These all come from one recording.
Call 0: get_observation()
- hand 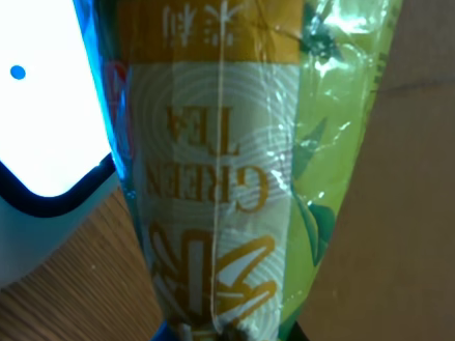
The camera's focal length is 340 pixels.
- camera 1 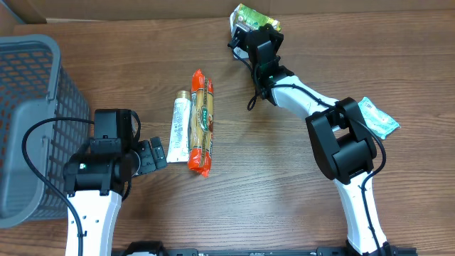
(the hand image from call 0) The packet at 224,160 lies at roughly 53 mm from the camera.
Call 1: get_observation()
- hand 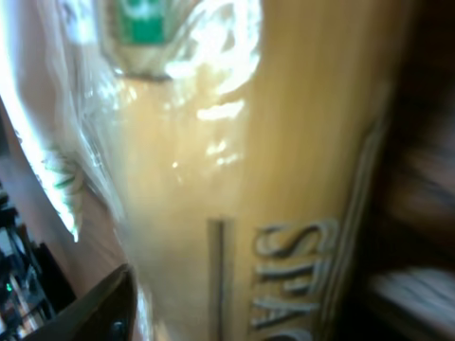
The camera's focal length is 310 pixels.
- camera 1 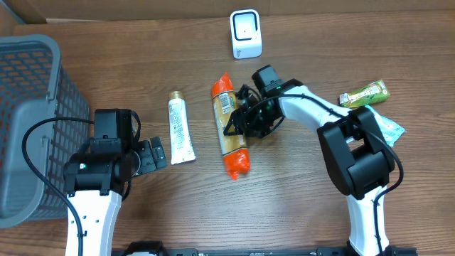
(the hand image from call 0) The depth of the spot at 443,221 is 233 mm.
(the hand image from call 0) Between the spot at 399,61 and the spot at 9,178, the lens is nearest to the spot at 9,178.
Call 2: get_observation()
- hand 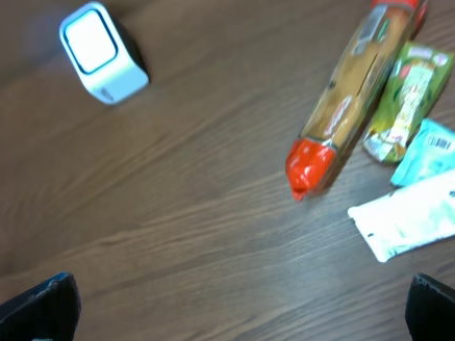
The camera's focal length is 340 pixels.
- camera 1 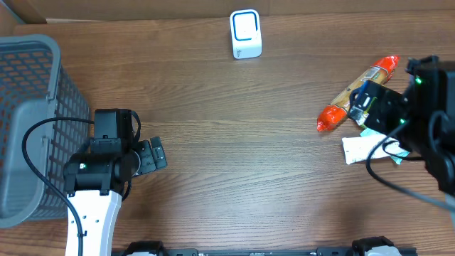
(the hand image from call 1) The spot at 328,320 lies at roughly 72 mm from the camera.
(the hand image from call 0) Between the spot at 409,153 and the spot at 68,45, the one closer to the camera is the spot at 68,45.
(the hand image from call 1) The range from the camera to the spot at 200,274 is 73 mm.
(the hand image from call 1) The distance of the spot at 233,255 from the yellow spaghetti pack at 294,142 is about 28 mm.
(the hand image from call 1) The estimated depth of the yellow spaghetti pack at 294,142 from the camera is 61 mm.
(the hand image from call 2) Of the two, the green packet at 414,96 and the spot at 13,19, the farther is the spot at 13,19.
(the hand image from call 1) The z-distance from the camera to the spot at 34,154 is 157 mm.
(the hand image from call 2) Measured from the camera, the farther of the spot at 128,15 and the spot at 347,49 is the spot at 128,15.
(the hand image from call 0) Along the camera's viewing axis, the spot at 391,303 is 298 mm out.
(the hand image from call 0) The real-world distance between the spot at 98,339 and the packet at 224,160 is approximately 188 mm.
